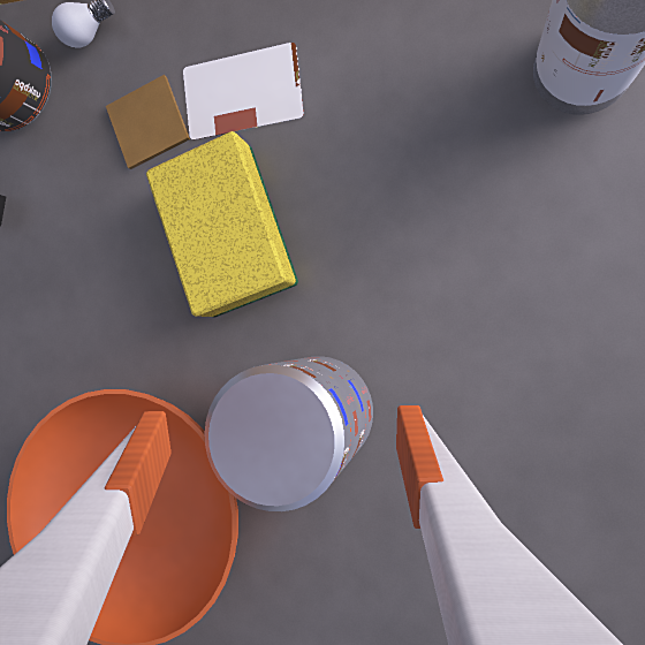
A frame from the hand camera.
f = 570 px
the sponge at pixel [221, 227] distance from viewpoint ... 38 cm.
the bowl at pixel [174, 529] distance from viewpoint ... 41 cm.
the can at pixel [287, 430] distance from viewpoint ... 28 cm.
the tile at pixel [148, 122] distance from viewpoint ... 42 cm.
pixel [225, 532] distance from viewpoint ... 39 cm.
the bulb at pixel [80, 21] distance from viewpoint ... 41 cm.
